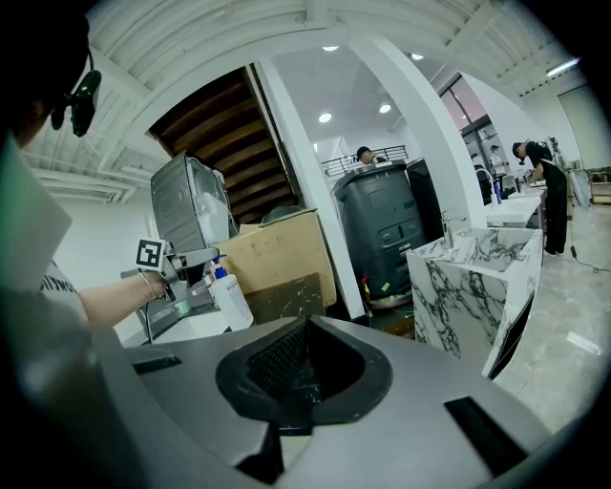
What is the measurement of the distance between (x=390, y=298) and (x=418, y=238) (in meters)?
0.48

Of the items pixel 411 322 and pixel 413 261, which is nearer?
pixel 413 261

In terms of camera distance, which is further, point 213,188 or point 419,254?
point 213,188

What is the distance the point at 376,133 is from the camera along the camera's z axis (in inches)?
162.88

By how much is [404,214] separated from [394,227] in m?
0.13

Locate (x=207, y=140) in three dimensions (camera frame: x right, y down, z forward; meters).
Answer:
(-1.257, -1.308, 1.340)

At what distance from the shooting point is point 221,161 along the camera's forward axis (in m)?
1.64

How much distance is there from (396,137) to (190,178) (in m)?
6.38

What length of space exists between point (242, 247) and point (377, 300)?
3.156 feet

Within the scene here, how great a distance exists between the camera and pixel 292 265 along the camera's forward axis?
0.63 m

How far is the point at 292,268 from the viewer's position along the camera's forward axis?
2.072ft

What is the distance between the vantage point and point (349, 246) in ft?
3.82

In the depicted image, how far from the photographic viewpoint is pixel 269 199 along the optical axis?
7.875 ft

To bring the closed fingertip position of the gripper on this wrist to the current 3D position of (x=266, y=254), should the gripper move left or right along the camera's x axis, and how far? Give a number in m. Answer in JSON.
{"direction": "left", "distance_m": 0.174}

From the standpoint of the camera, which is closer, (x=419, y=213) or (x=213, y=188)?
(x=419, y=213)

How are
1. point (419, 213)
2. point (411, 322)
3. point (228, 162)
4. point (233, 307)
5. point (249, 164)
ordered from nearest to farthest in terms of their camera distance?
point (233, 307), point (411, 322), point (419, 213), point (228, 162), point (249, 164)

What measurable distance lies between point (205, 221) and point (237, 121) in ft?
4.35

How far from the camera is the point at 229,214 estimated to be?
49.67 inches

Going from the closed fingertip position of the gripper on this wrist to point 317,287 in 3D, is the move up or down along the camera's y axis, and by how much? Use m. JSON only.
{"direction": "down", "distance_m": 0.089}

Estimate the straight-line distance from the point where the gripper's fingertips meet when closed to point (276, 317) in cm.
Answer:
29.3

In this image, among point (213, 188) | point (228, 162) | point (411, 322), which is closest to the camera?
point (411, 322)

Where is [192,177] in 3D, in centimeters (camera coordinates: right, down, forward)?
(-90.5, -53.5, 88.0)

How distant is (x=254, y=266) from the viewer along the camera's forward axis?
62.3cm

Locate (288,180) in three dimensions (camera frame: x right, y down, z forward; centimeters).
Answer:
(-31.4, -103.3, 217.1)

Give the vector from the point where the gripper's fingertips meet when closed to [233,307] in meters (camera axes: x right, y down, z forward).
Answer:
(-0.176, 0.097, 0.207)

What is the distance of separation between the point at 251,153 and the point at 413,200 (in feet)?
6.26

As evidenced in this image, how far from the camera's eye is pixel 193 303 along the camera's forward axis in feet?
2.13
